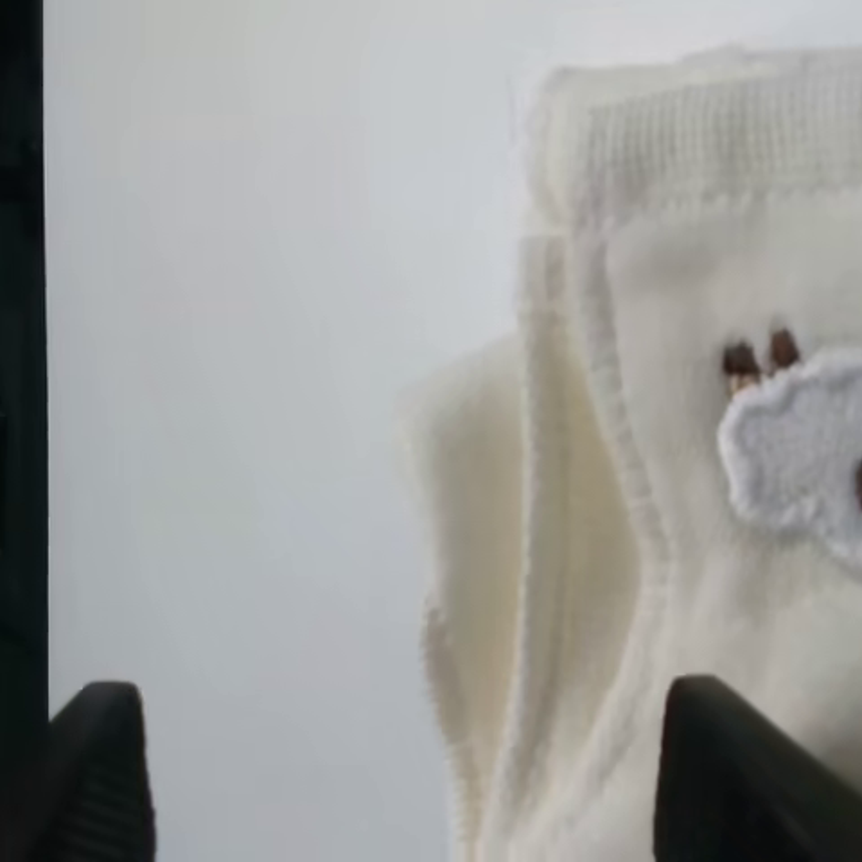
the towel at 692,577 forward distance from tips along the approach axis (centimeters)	2.1
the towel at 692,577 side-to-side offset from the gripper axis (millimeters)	right by 39
